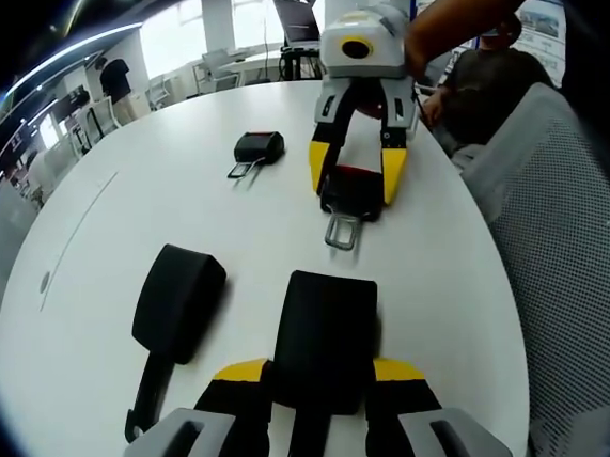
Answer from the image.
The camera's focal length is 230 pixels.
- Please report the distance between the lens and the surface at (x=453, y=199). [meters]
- Roughly 0.197 meters from the viewpoint.
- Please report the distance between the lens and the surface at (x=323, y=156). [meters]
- Roughly 0.195 meters from the viewpoint.
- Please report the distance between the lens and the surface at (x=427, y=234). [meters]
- Roughly 0.169 meters from the viewpoint.
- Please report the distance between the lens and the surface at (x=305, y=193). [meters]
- Roughly 0.207 meters from the viewpoint.
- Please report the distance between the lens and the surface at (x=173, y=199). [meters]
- Roughly 0.223 meters from the viewpoint.
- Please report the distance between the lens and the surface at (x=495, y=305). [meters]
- Roughly 0.120 meters from the viewpoint.
